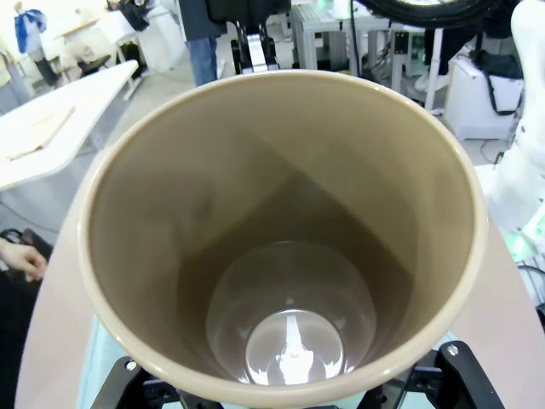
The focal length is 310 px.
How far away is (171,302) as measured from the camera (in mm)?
117

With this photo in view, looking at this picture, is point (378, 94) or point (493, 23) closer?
point (378, 94)

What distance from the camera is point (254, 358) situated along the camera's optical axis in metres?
0.15

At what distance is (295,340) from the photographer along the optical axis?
0.15 m

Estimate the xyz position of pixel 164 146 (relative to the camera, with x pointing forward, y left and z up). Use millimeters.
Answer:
(110, 40, 23)

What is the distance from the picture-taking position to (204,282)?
0.15m

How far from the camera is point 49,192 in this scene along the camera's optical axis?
2052 millimetres

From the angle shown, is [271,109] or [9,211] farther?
[9,211]

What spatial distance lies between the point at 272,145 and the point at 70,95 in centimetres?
102.3

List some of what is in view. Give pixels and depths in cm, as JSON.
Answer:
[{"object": "cup", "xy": [281, 256], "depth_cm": 16.3}]

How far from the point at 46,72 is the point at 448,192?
439.4 centimetres

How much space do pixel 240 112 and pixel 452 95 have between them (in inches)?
80.71

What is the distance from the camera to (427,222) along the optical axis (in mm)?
100

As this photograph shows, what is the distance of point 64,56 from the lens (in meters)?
2.39

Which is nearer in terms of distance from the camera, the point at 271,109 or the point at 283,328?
the point at 271,109

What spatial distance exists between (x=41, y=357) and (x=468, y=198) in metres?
0.42

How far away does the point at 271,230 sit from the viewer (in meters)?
0.16

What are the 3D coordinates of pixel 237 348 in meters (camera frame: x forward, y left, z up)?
(0.151, 0.018, -0.073)
